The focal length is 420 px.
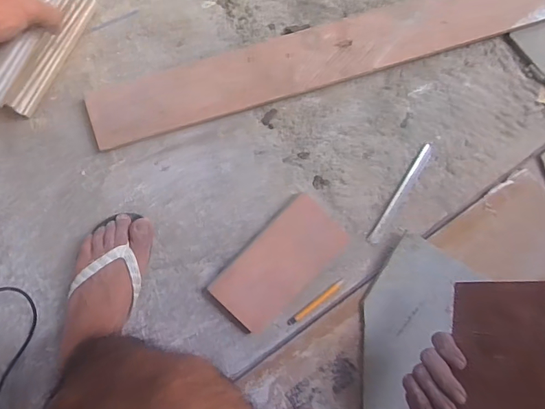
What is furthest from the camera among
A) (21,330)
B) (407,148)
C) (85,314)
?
(407,148)

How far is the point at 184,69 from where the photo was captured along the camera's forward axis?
601 millimetres

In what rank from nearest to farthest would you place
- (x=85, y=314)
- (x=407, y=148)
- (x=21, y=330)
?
(x=85, y=314), (x=21, y=330), (x=407, y=148)

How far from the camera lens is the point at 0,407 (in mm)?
568

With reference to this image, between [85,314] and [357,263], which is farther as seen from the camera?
[357,263]

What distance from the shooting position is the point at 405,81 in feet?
2.258

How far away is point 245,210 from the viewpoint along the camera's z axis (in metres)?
0.633

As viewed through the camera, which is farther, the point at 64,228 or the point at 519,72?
the point at 519,72

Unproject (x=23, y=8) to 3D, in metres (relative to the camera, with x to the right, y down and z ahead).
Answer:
(-0.256, -0.203, 0.398)

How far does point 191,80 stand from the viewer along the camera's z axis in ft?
1.967

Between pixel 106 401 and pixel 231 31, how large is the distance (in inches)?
22.19

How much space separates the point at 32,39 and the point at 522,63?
72.3 centimetres

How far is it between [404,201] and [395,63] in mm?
208

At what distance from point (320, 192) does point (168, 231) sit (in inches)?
9.46

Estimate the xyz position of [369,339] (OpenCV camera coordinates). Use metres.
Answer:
(0.139, 0.199, 0.656)

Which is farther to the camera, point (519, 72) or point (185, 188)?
point (519, 72)

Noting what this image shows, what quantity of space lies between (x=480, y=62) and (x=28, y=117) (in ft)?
2.288

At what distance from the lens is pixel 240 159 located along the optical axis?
2.093 feet

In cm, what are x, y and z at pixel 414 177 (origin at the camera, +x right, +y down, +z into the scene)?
(21.4, -4.3, 69.4)

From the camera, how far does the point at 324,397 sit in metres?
0.649

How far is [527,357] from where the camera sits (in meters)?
0.496

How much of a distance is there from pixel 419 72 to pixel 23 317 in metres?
0.709

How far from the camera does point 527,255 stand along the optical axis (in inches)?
27.51
